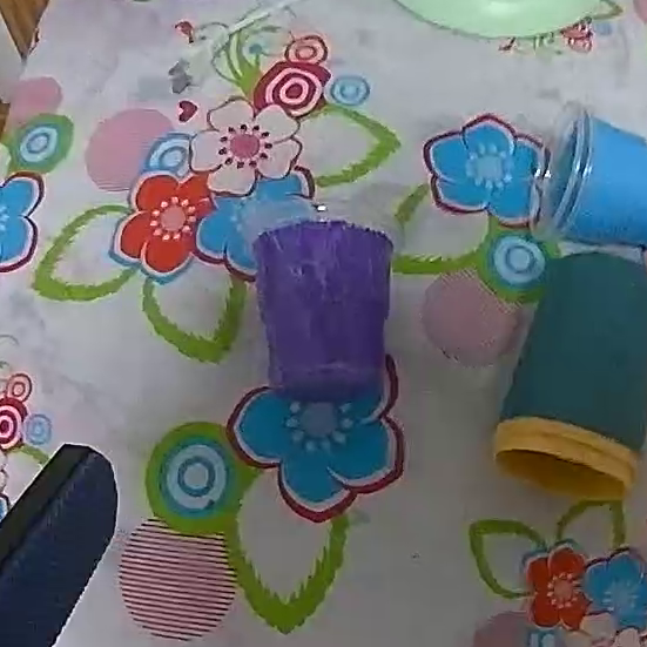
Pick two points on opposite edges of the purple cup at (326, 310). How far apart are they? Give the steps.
Physical size ≈ 5.8 cm
Edge pixels: (260, 310), (386, 310)
Apparent size = 386 - 260 = 126 px
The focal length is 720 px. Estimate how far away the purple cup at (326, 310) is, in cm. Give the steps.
Depth = focal length * physical size / apparent size = 720 * 5.8 / 126 = 33.1 cm
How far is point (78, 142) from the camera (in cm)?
43.6
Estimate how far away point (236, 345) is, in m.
0.367
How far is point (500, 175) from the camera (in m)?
0.431
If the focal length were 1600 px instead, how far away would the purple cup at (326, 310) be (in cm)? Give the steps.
Depth = focal length * physical size / apparent size = 1600 * 5.8 / 126 = 73.7 cm
